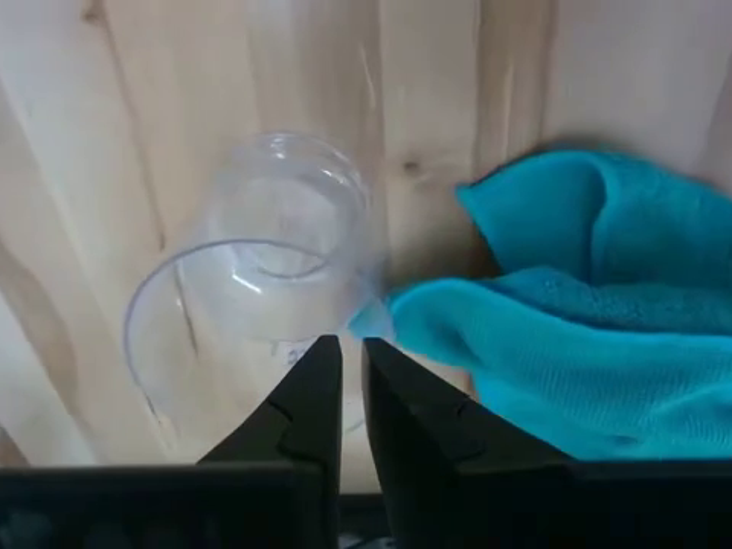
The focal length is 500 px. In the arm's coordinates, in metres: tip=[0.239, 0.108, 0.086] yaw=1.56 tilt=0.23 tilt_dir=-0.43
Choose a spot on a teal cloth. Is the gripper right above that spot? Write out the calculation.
Teal cloth: at (627, 343)
Where the gripper would land: (367, 184)
Offset right in the image ≈ 0.090 m
Offset up in the image ≈ -0.036 m
Image right, in the arm's axes = (cos(yaw), sin(yaw)) = (cos(1.56), sin(1.56)) = (0.011, 1.000)
Image up, in the arm's axes = (-sin(yaw), cos(yaw)) = (-1.000, 0.011)
Move = offset right × image right + offset up × image up = 0.090 × (0.011, 1.000) + (-0.036) × (-1.000, 0.011) = (0.037, 0.090) m
New position = tip + move = (0.239, 0.108) + (0.037, 0.090) = (0.276, 0.198) m
Distance to move = √(0.037² + 0.090²) = 0.097 m
Lined up (within 0.02 m)? 0.097 ≥ 0.02, so no
